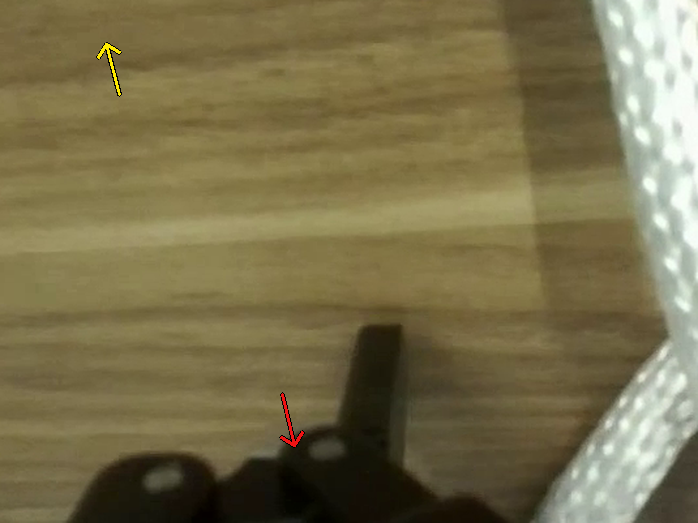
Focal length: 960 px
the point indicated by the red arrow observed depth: 12.0 cm.
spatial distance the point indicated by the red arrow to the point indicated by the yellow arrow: 7.1 cm.
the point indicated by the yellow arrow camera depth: 15.2 cm.
